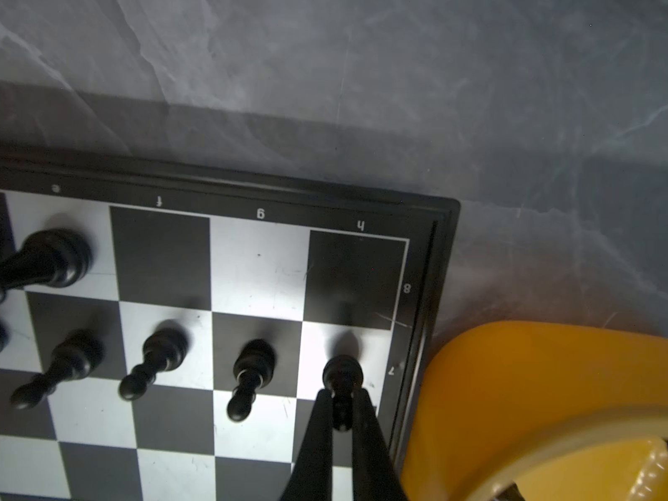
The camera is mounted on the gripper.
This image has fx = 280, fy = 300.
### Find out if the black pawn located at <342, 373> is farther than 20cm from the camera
no

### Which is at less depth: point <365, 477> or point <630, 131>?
I'd say point <365, 477>.

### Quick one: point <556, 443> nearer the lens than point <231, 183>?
yes

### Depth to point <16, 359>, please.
It's about 12.1cm away.

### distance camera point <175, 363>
11.3cm or so.

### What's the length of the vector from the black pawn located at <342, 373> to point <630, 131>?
The distance is about 14.3cm.

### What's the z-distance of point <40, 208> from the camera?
Approximately 10.2cm.

